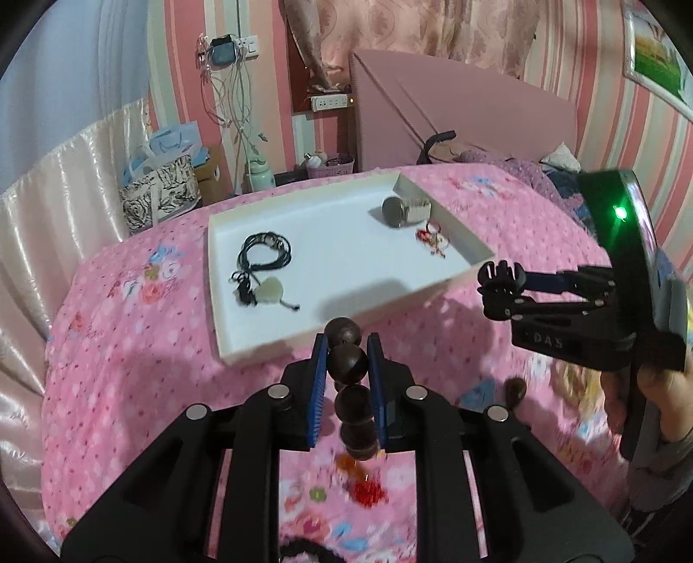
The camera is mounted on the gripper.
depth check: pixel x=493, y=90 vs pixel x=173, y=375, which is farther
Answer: pixel x=493, y=90
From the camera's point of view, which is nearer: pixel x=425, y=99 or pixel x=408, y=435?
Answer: pixel x=408, y=435
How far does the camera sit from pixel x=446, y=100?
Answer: approximately 969 millimeters
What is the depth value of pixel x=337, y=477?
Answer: approximately 171 millimeters
